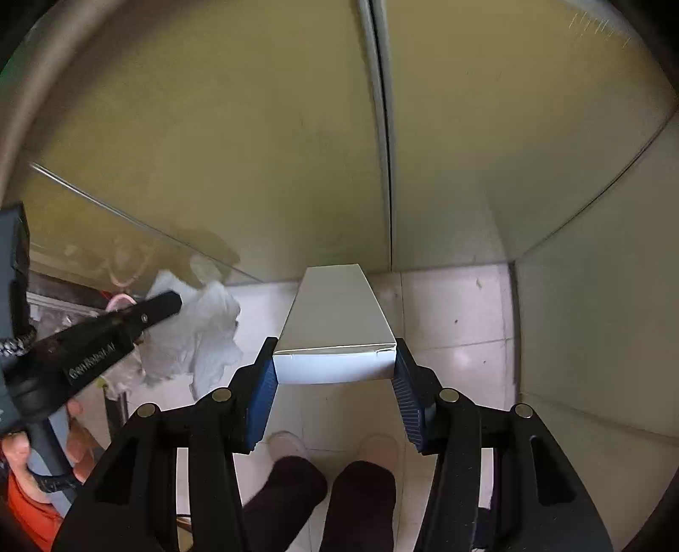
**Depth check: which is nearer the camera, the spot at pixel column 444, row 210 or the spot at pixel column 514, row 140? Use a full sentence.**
Between the spot at pixel column 444, row 210 and the spot at pixel column 514, row 140, the one closer to the camera is the spot at pixel column 514, row 140.

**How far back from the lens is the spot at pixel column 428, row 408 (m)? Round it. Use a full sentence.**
Seen from the camera, the spot at pixel column 428, row 408 lies at a depth of 0.07 m.

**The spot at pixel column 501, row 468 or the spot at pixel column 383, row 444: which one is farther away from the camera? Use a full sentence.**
Of the spot at pixel column 501, row 468 and the spot at pixel column 383, row 444, the one sitting further away is the spot at pixel column 383, row 444.

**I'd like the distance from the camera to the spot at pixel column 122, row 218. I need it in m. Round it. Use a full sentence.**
From where the picture was taken, the spot at pixel column 122, row 218 is about 0.26 m away.

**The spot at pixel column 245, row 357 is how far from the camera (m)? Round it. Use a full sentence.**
The z-distance from the camera to the spot at pixel column 245, row 357 is 0.75 m.

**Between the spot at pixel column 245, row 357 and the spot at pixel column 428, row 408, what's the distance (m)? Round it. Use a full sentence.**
The actual distance between the spot at pixel column 245, row 357 and the spot at pixel column 428, row 408 is close to 0.77 m.

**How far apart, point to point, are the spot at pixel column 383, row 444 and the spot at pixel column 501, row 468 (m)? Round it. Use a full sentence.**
The distance from the spot at pixel column 383, row 444 to the spot at pixel column 501, row 468 is 0.71 m.

